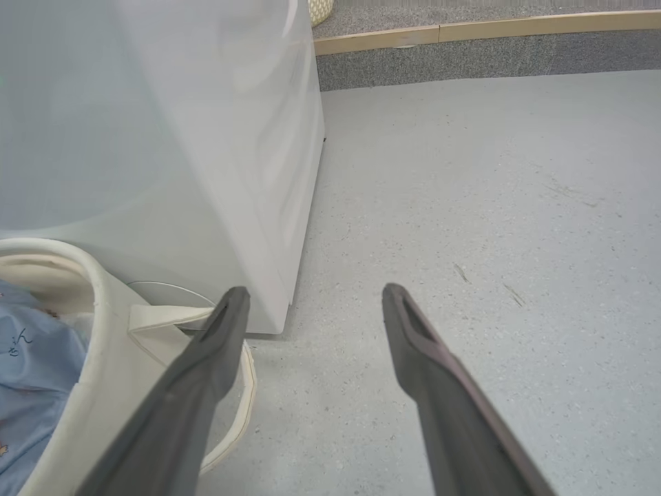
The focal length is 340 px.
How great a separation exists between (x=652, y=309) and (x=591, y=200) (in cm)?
18.0

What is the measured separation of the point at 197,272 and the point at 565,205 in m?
0.511

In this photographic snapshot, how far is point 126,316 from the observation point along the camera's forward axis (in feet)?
0.796

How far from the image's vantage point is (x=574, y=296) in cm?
41.5

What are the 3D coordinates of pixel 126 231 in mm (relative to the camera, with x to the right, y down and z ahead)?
(-164, -13, 262)

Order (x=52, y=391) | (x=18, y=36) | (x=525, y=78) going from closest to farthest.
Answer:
(x=18, y=36), (x=52, y=391), (x=525, y=78)

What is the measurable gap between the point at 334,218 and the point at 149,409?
490 millimetres

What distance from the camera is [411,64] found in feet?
2.476

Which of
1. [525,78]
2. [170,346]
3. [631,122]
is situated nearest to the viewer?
[170,346]

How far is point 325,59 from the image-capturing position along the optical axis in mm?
752

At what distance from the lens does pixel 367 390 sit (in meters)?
0.373

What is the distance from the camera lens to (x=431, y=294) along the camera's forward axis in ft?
1.444

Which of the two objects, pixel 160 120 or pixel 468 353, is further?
pixel 468 353

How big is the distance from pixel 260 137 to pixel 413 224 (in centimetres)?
28.6

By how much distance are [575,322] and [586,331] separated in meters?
0.013

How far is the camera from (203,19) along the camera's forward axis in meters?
0.209

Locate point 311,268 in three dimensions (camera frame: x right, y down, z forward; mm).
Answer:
(-29, 29, 488)

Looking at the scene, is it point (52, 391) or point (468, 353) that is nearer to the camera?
point (52, 391)

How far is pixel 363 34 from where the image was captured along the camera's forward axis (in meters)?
0.723

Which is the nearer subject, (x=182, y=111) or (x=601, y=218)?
(x=182, y=111)

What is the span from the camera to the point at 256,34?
302mm

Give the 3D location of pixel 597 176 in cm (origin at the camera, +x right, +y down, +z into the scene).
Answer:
(41.1, -11.0, 53.4)

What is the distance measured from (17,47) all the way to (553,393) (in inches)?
19.43
